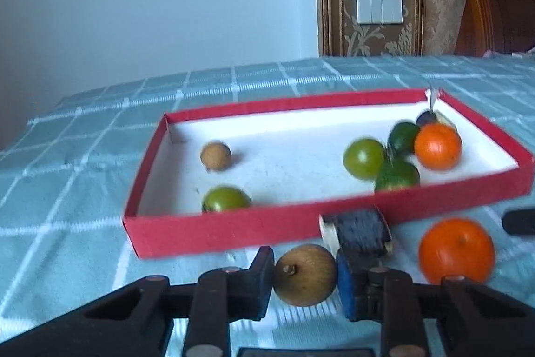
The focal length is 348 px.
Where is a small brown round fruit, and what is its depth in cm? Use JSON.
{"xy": [304, 275], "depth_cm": 13.5}
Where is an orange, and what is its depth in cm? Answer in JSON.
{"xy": [456, 250], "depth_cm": 16.7}
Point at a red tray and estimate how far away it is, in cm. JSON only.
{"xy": [269, 231], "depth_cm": 20.8}
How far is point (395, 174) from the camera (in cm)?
23.3
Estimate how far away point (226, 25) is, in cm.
83.8
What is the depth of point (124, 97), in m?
0.538
